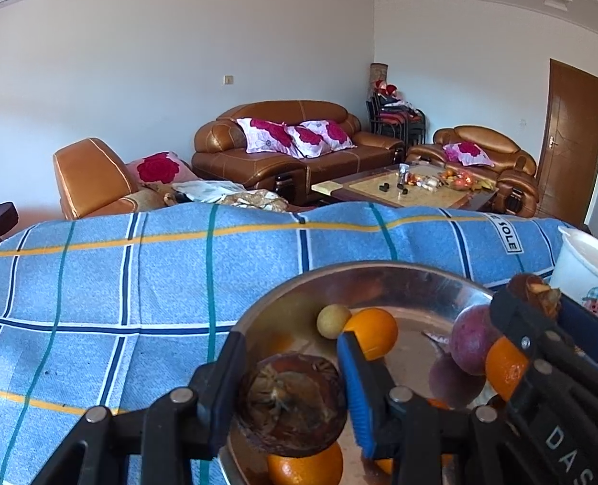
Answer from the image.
Between pixel (394,34) and the brown mangosteen at (292,405), the distance is 4818 mm.
The range from the camera to the metal bowl at (280,312) is 199 mm.
The z-distance from the camera to the blue checked cloth at (108,284) is 218 mm.
In this image, pixel (394,34) is behind pixel (90,251) by roughly 3168 mm.
The estimated depth of the brown mangosteen at (292,405) from the camera is 83 mm.
